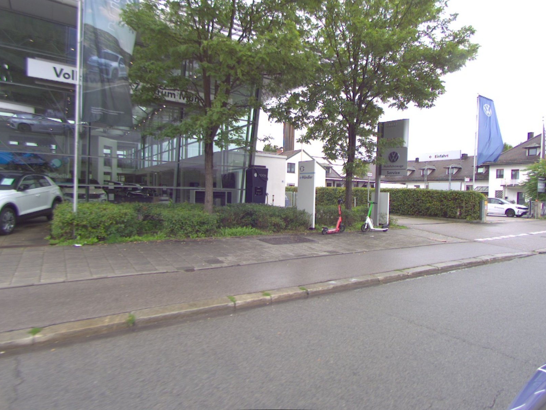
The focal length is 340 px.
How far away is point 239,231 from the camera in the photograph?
1058 centimetres

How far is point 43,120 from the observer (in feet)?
39.8

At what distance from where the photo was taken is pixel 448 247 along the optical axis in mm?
10179

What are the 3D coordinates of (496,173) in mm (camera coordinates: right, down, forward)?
(34127, -4661, 51422)

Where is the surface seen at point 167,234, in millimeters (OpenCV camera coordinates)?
(-2954, 794, 9487)

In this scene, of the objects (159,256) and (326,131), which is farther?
(326,131)

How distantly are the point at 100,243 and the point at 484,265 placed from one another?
30.4 ft

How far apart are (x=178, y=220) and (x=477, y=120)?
1787 cm

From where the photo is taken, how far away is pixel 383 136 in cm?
1350

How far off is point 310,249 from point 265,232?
265 cm

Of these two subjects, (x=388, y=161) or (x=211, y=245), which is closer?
(x=211, y=245)

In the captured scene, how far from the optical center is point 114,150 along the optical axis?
36241mm

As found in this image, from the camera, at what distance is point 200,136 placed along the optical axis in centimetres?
1023

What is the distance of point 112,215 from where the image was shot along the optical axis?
28.4ft

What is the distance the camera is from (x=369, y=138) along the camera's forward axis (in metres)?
13.2

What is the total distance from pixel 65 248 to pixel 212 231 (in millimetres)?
3796

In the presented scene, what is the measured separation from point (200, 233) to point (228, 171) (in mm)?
10361

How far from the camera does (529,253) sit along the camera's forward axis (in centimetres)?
1002

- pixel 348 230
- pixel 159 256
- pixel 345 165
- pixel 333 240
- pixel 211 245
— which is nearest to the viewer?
pixel 159 256

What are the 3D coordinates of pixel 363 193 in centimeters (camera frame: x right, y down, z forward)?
(688, -87, 2561)

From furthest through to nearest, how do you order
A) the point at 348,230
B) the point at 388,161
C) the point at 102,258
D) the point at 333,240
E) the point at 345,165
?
1. the point at 388,161
2. the point at 345,165
3. the point at 348,230
4. the point at 333,240
5. the point at 102,258

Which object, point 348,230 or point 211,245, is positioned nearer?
point 211,245

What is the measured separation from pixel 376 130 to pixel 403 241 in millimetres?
6652
